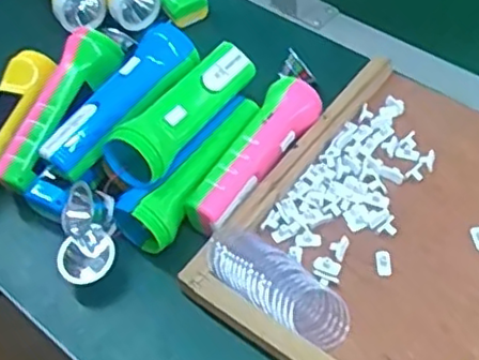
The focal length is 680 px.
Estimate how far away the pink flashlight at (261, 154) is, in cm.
57.1
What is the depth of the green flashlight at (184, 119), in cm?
56.4
